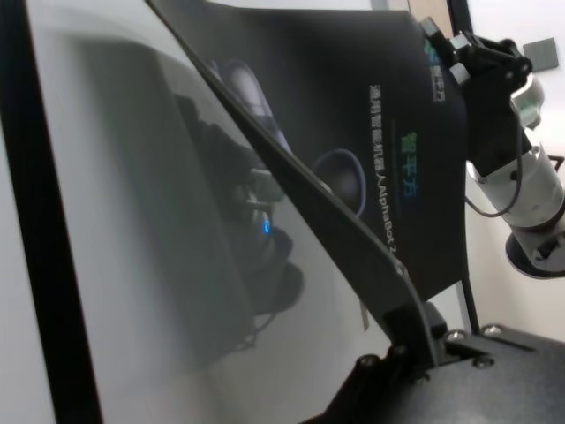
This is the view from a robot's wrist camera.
Find the distance between the spot at pixel 165,79 and the camera. Tell me briefly.

Roughly 0.225 meters.

Estimate the distance between the camera and the spot at pixel 180,225. Tell me briefly.

0.219 meters.

What is the depth value of the spot at pixel 87,185? Tell me briefly.

0.174 meters.

From this vantage point, how far off is the spot at pixel 180,148? Tell me briefly.

Maybe 0.229 meters.

How far apart are the spot at pixel 180,148 and the spot at pixel 124,132 in real space, point to point? Answer in a sentence.

I'd say 0.036 meters.

How far off is the spot at pixel 22,378 from whoever took this picture? Tell me briefly.

0.141 meters, roughly.

